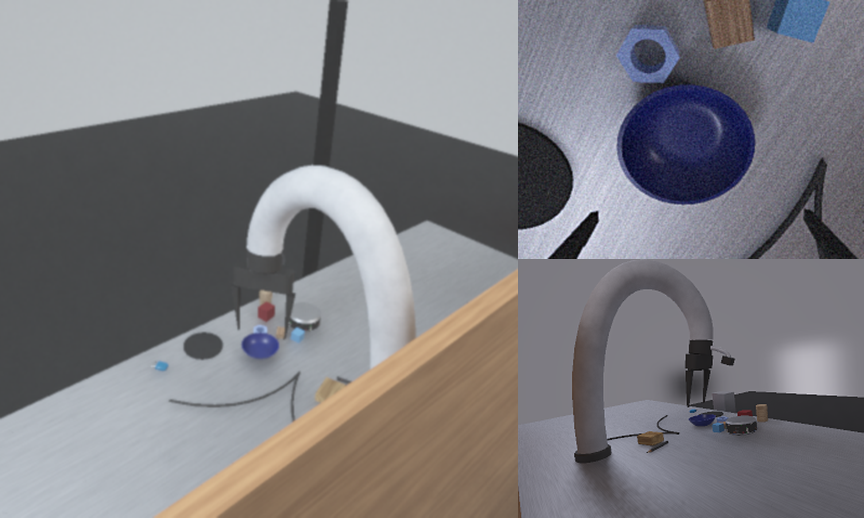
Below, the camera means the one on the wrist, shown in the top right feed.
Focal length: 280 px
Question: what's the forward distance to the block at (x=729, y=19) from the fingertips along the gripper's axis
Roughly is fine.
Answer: Approx. 4 centimetres

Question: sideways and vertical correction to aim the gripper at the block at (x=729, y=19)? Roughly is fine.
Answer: 2 centimetres right, 10 centimetres up

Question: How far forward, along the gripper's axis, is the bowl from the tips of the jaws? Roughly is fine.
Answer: Approx. 6 centimetres

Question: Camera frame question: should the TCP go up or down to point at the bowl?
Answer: Up

